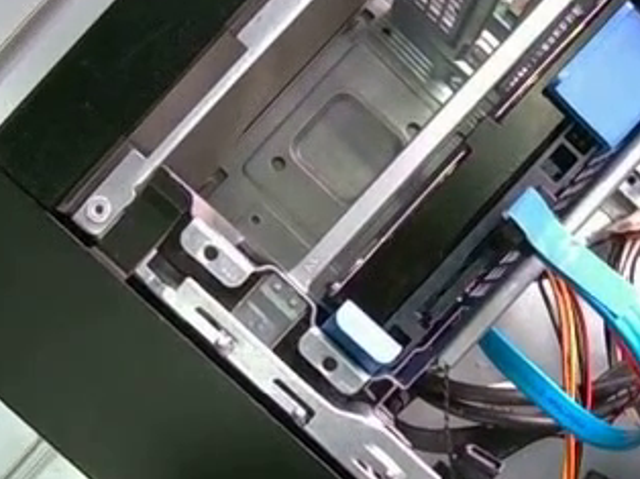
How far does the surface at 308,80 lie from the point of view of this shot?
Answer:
13 inches.
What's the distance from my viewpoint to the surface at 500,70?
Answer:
7 inches.
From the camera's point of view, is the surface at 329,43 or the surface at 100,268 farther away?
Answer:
The surface at 329,43.
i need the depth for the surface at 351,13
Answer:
13 inches.
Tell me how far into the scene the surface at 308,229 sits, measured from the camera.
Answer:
13 inches.
